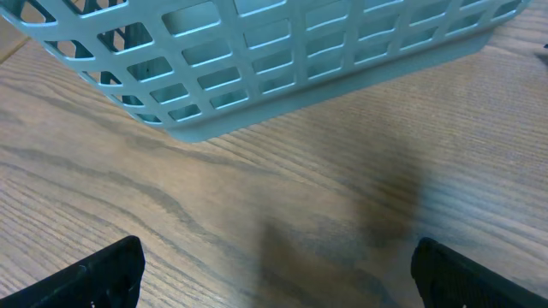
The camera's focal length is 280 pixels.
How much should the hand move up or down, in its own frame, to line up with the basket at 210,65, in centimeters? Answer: up: 4.8
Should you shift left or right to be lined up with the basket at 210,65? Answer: left
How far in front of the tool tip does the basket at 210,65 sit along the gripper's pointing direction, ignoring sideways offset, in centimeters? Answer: 9.8
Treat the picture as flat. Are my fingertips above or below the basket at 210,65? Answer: below
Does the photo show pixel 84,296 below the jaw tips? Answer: yes
